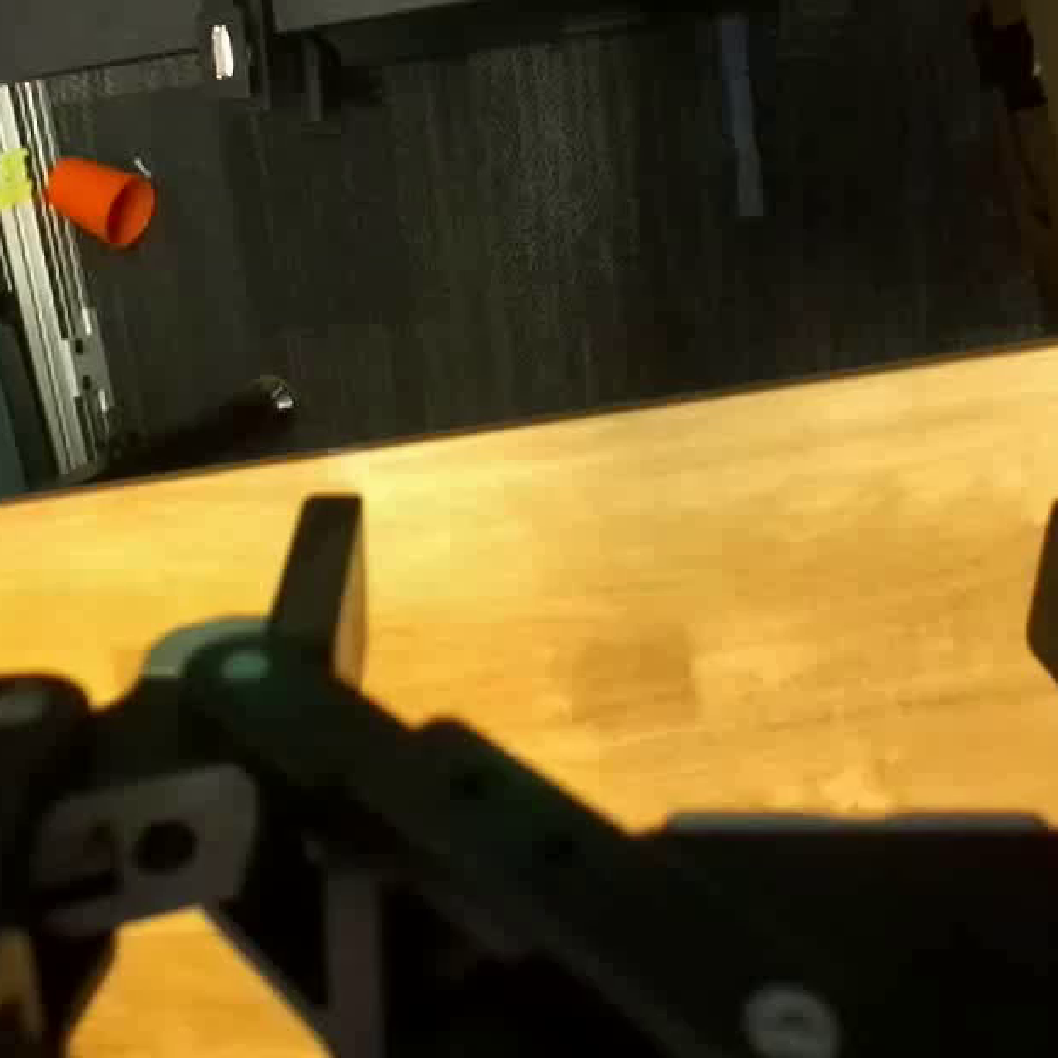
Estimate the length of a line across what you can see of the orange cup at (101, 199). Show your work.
Real size ~ 11.1 cm
Opposite edges: (49, 173), (148, 222)
Size in pixels = sqrt((148 - 49)**2 + (222 - 173)**2) = 110 px
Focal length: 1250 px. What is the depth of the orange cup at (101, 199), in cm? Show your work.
Distance from the camera = focal length * real size / size in pixels = 1250 * 11.1 / 110 = 126.1 cm
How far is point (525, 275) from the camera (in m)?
1.311
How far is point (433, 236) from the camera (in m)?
1.318
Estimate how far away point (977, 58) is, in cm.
119.8
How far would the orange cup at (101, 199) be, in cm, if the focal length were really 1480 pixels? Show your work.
Distance from the camera = focal length * real size / size in pixels = 1480 * 11.1 / 110 = 149.3 cm
